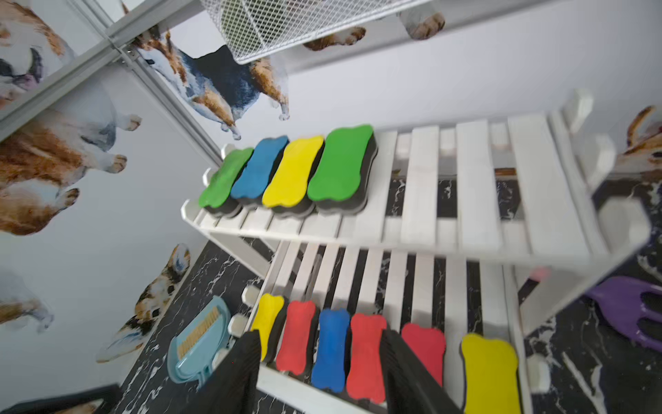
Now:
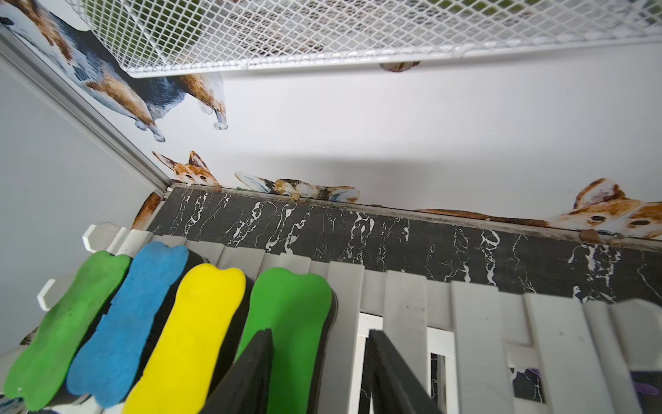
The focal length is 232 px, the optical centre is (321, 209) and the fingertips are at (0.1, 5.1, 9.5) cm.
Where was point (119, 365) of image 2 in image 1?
[257, 182]
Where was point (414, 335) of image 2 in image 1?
[430, 153]
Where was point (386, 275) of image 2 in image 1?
[412, 133]
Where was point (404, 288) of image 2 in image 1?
[424, 135]
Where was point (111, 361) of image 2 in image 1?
[252, 182]
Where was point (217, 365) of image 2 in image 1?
[310, 171]
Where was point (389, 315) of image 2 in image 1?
[414, 149]
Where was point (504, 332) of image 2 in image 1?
[490, 140]
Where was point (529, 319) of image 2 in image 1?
[508, 131]
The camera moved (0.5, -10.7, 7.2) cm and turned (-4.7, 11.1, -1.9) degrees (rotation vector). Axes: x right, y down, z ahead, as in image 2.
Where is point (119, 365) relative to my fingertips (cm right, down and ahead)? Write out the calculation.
Match in image 1: (257, 182)
Lens distortion: small
With the camera's turn undone = (257, 182) rotated by (4.7, -11.1, 1.9) degrees = (205, 156)
Parallax in y = 156 - 365 = -209 px
Pixels from centre = 156 - 209 = -53 px
Depth = (focal length * move down - pixels from centre * move ahead) / parallax = (232 * (-10.7) - (-53) * 7.2) / (-209) = (-2482.4 - (-381.6)) / (-209) = -2100.8 / (-209) = 10.1 cm
Right of the camera ~ -8.8 cm
Down from the camera ~ 6.4 cm
From the fingertips = (right, down, depth) - fingertips = (-8.8, 6.4, 10.1) - (0.1, 5.1, 9.5) = (-8.9, 1.3, 0.6) cm
Between the fingers? no
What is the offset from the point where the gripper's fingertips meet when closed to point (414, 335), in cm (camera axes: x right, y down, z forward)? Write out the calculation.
Match in image 1: (430, 153)
Lens distortion: small
With the camera's turn undone = (430, 153) rotated by (4.7, -11.1, 1.9) degrees = (383, 140)
Parallax in y = 140 - 335 = -195 px
Pixels from centre = 140 - 209 = -69 px
Depth = (focal length * move down - pixels from centre * move ahead) / parallax = (232 * (-10.7) - (-69) * 7.2) / (-195) = (-2482.4 - (-496.8)) / (-195) = -1985.6 / (-195) = 10.2 cm
Right of the camera ~ 4.1 cm
Down from the camera ~ 5.2 cm
From the fingertips = (right, down, depth) - fingertips = (4.1, 5.2, 10.2) - (0.1, 5.1, 9.5) = (4.0, 0.1, 0.7) cm
Between the fingers? maybe
